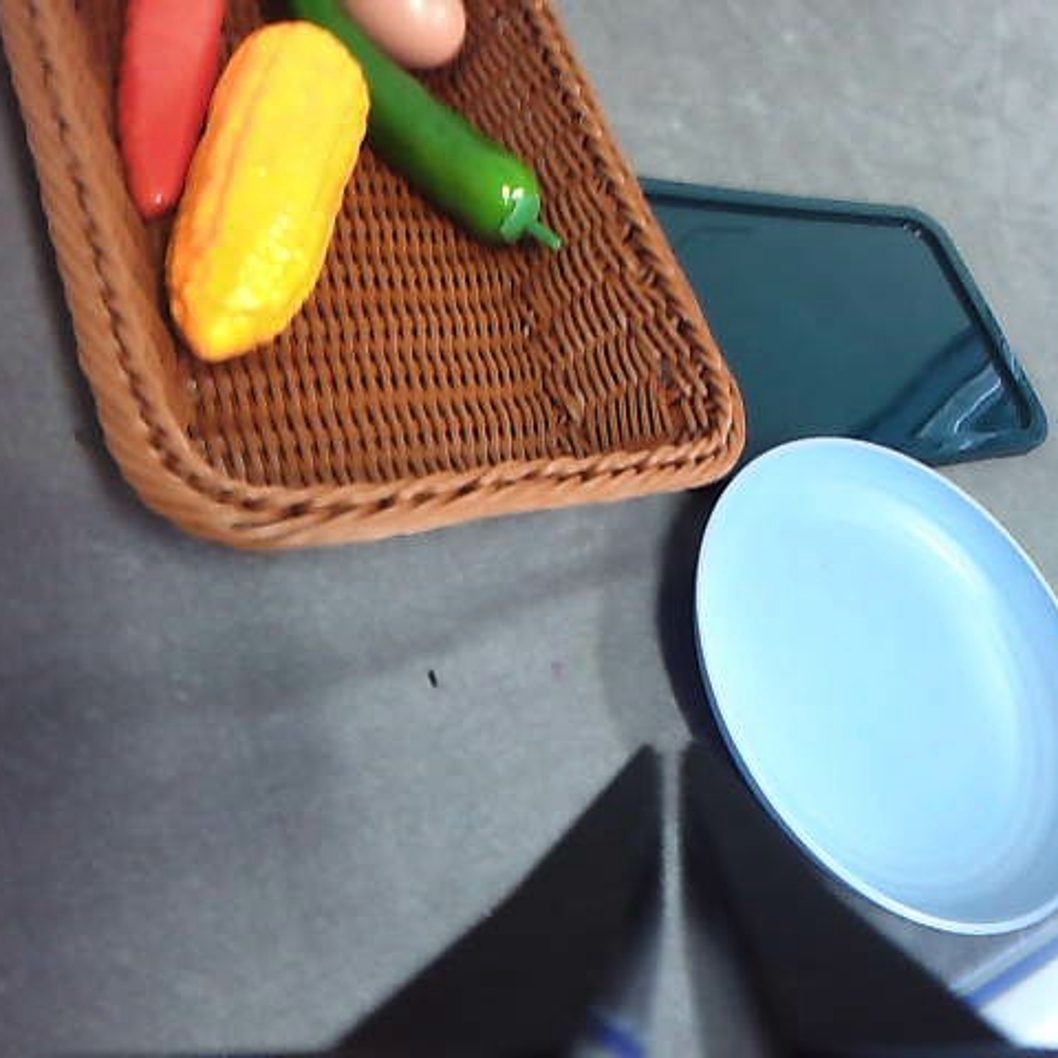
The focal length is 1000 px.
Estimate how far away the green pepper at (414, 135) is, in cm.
37.8
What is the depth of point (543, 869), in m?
0.090
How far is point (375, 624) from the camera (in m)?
0.316
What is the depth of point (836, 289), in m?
0.530
